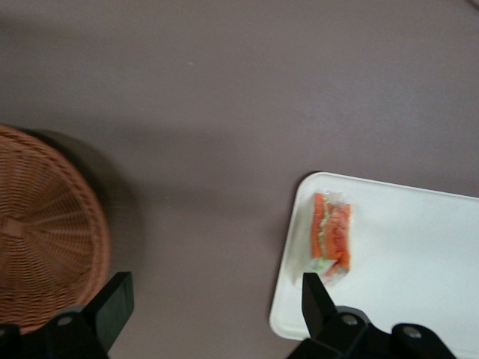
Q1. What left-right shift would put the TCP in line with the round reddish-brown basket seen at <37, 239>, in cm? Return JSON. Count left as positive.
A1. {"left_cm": 27.7}

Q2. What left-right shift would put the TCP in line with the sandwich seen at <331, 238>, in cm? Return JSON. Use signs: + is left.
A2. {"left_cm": -13.6}

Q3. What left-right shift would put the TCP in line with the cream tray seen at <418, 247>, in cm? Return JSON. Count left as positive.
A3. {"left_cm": -27.1}

